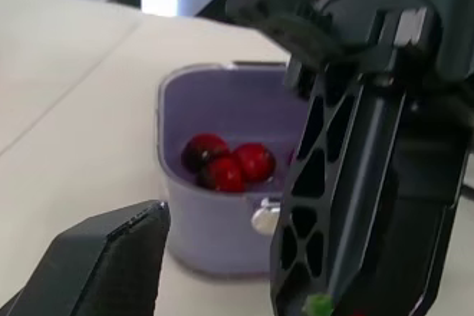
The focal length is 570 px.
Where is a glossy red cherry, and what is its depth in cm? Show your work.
Location: (206, 147)
Edges: (182, 162), (220, 139)
Span in the image = √((220 - 182)² + (162 - 139)²) = 44 px
Physical span ≈ 3.0 cm
Distance = focal length · physical span / span in the image = 570 · 3.0 / 44 = 38.9 cm
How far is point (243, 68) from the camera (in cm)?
39.1
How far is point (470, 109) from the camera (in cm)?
13.0
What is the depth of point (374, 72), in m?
0.121
